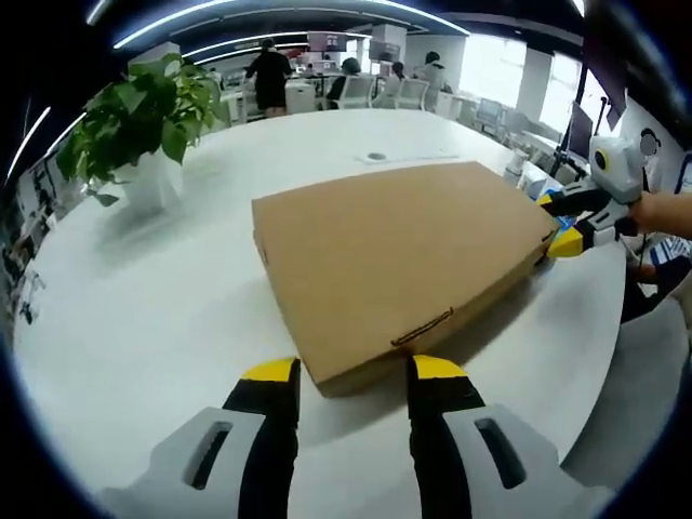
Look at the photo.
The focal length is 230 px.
the flat brown cardboard shoe box at (400, 260) camera depth - 13.1 centimeters
depth to the surface at (484, 393) - 15.4 centimeters
sensor-to-surface at (212, 120) distance - 33.6 centimeters
the surface at (224, 283) depth - 22.5 centimeters
less depth (the surface at (185, 395) vs the surface at (404, 101)) - the surface at (185, 395)
